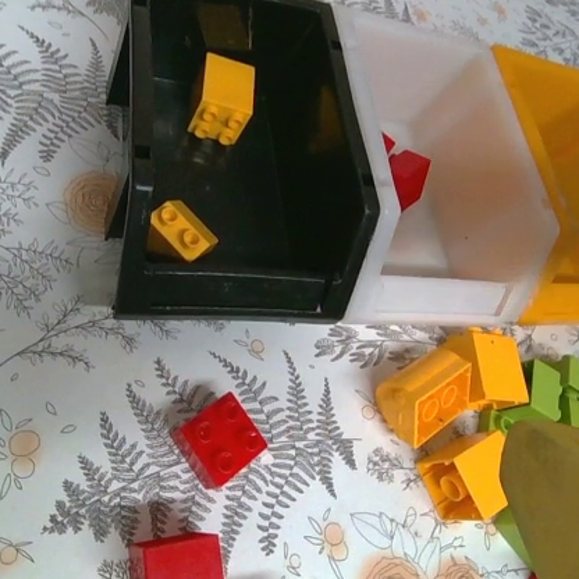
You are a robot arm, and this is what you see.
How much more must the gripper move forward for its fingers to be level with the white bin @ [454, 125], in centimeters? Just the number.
30.3
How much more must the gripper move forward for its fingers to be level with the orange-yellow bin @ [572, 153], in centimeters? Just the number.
33.8
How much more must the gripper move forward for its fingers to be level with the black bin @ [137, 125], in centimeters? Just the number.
16.4
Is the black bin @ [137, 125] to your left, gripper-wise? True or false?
True.
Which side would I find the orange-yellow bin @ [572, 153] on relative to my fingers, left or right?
right
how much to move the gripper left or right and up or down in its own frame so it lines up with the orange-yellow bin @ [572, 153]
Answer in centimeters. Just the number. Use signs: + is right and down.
[26.8, 4.1]
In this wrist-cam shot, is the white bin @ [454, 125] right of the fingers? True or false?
True.
